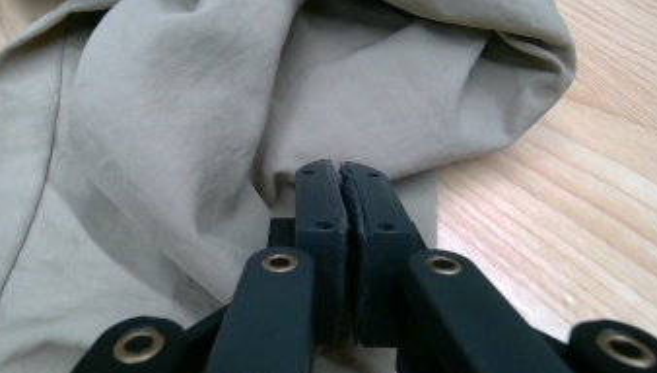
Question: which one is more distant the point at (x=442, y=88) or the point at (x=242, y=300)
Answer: the point at (x=442, y=88)

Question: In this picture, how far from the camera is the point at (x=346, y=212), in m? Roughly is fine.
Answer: 0.09 metres

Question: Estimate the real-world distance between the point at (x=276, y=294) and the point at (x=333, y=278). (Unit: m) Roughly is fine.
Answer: 0.02 metres

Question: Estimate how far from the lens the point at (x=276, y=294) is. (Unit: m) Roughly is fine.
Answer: 0.06 metres

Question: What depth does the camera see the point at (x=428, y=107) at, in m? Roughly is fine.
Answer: 0.13 metres

